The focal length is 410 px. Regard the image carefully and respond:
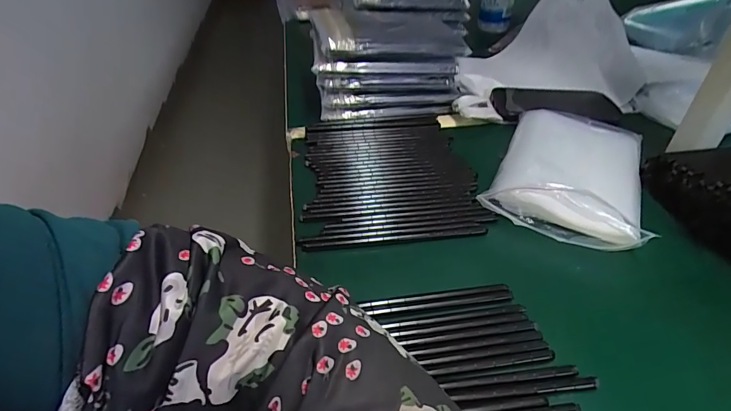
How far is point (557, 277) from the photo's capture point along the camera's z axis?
0.356 metres

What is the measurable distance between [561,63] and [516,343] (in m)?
0.614

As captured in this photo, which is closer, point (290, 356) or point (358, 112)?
point (290, 356)

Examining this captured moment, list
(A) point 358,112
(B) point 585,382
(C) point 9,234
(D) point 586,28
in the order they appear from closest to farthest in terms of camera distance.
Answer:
(C) point 9,234, (B) point 585,382, (A) point 358,112, (D) point 586,28

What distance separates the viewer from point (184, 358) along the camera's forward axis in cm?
15.4

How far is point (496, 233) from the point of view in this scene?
1.298 feet

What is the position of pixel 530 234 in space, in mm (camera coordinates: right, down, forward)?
(155, 27, 383)

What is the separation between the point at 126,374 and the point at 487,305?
257mm

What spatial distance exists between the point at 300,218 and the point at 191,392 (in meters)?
0.255

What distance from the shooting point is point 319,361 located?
16.3 cm

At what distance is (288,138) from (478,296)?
12.83 inches

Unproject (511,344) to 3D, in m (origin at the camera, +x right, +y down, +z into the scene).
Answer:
(0.107, 0.102, 0.297)

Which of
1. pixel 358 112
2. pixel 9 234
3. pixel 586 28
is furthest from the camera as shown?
pixel 586 28

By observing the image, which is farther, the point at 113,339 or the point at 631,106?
the point at 631,106

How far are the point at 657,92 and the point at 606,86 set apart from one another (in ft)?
0.295

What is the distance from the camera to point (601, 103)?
0.592 meters

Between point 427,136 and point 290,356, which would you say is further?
point 427,136

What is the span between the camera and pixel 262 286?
18.2 cm

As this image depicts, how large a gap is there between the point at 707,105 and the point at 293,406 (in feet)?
1.638

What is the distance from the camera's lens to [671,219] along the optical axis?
404 mm

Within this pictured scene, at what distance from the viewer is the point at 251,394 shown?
0.169m

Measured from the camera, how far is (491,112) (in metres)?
0.562

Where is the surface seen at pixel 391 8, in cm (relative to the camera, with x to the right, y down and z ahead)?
(4.0, -31.1, 64.4)
